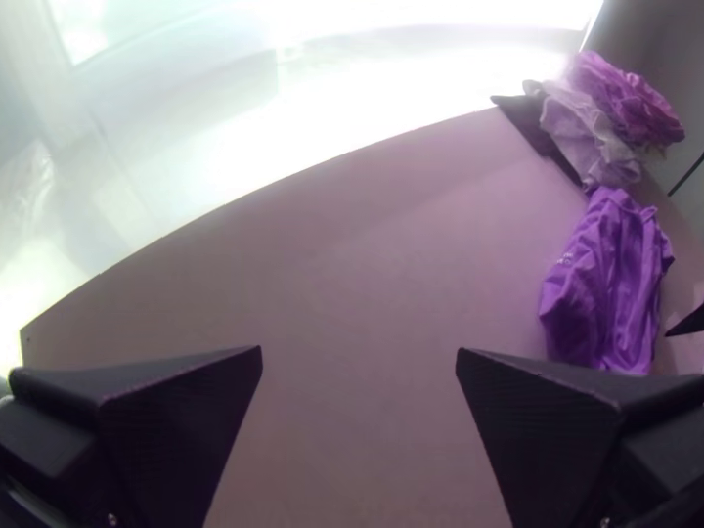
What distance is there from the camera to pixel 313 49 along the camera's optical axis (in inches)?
17.15

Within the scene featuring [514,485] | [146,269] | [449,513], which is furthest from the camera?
[146,269]

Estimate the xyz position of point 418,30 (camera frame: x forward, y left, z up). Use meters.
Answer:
(0.491, -0.117, 0.418)

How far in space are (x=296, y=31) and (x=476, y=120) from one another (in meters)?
0.34

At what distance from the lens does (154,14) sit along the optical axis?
26.6 centimetres

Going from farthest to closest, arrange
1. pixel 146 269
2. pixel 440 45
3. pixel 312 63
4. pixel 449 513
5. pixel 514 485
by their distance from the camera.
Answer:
pixel 440 45 → pixel 312 63 → pixel 146 269 → pixel 449 513 → pixel 514 485

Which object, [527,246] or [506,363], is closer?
[506,363]

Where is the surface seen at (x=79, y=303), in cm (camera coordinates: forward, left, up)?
(34.2, 36.6, -5.1)

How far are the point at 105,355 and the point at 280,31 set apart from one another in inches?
18.90

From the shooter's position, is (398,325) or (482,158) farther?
(482,158)

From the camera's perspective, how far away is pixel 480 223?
426 millimetres

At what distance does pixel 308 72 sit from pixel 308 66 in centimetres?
1.3

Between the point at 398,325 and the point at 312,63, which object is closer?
the point at 398,325

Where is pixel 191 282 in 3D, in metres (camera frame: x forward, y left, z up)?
(0.367, 0.190, -0.021)

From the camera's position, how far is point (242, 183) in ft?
1.85

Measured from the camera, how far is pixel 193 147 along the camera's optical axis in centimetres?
45.7

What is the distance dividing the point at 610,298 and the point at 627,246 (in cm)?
10.0

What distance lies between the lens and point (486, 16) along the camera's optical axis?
516 mm

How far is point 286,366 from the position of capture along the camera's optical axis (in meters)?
0.33

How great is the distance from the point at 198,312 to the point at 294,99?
14.19 inches

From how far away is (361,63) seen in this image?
0.50 metres

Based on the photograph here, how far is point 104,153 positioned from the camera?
365mm

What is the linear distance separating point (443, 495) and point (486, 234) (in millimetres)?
319
